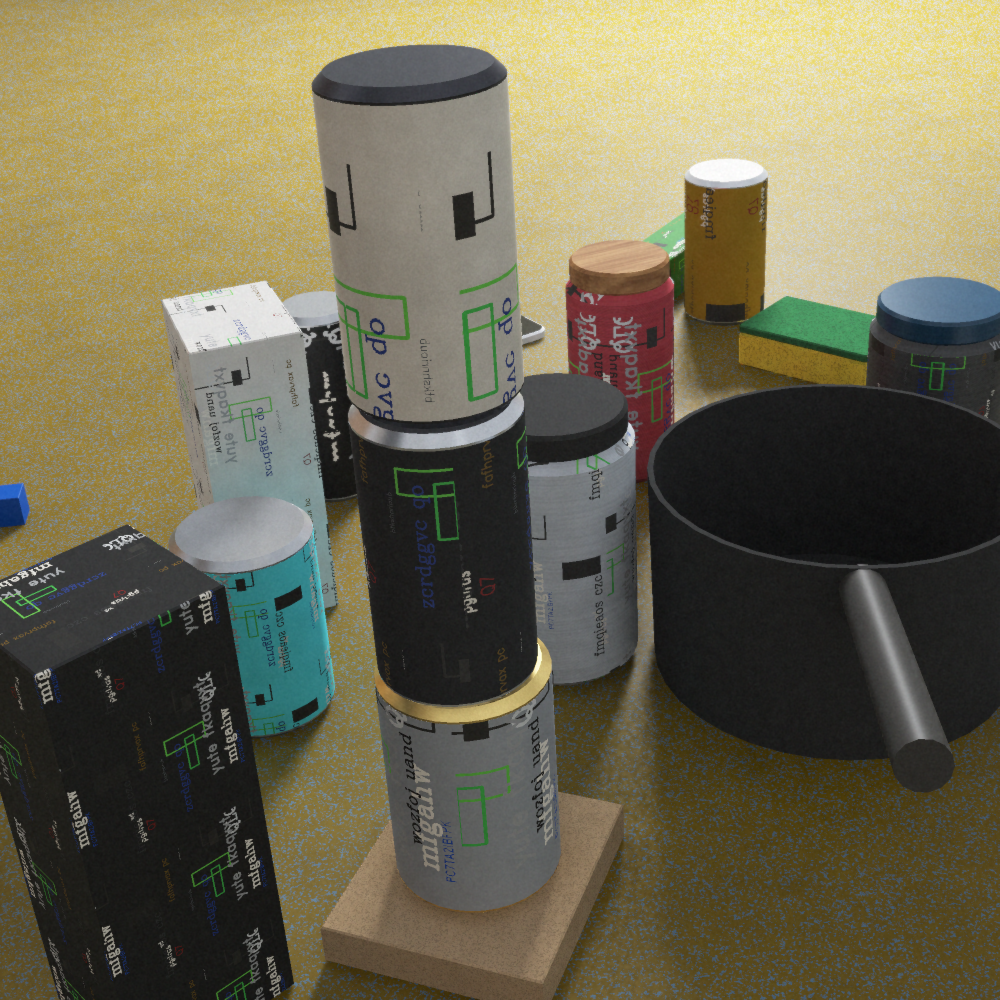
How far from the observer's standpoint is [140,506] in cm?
102.8

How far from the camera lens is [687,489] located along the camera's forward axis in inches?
33.87

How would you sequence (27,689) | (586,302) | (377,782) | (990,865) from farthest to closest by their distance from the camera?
1. (586,302)
2. (377,782)
3. (990,865)
4. (27,689)

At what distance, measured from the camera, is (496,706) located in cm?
59.8

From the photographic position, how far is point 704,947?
653 millimetres

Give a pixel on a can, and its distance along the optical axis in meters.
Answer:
(448, 555), 0.557 meters

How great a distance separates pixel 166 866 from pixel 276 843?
0.512ft

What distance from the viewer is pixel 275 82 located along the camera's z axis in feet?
6.73

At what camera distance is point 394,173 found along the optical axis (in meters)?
0.49

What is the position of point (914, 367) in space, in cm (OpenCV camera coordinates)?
(24.9, -7.9, 90.4)

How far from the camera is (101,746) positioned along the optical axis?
533mm

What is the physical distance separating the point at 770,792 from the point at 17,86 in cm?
175.5

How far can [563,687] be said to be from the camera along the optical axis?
822 mm

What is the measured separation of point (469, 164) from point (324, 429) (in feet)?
1.66

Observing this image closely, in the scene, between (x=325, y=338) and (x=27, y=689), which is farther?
(x=325, y=338)

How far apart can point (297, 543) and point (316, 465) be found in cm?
10.7

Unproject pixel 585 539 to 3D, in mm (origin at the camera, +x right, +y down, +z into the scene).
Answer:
(44, 20, 773)

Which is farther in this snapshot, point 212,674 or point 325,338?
point 325,338
